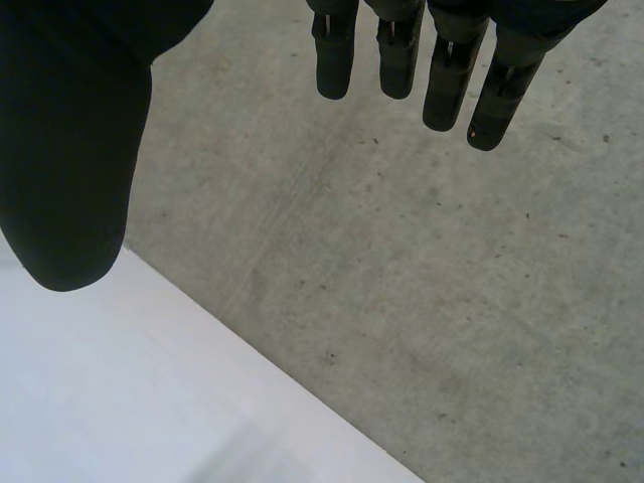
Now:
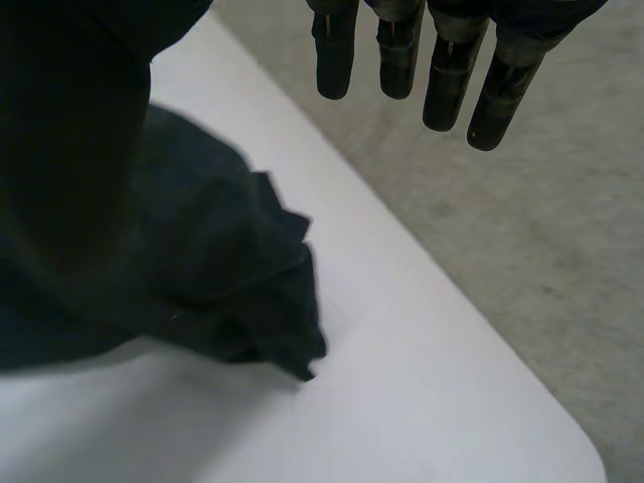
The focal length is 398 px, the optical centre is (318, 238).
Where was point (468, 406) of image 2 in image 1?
out of view
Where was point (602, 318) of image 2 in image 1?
[494, 431]
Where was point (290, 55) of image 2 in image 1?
[156, 234]
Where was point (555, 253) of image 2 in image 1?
[437, 378]
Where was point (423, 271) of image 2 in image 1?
[324, 429]
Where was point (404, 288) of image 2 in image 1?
[306, 462]
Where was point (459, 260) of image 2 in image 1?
[357, 404]
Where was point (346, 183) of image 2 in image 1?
[230, 354]
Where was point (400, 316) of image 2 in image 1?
out of view
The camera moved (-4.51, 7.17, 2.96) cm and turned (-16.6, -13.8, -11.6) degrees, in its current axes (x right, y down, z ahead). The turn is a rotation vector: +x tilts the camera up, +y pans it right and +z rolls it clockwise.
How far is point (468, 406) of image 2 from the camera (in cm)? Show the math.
In image 1: out of view, so can't triangulate
Depth by eye ≈ 45.0 cm
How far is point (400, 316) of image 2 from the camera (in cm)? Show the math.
In image 1: out of view, so can't triangulate
Depth by eye ≈ 48.9 cm
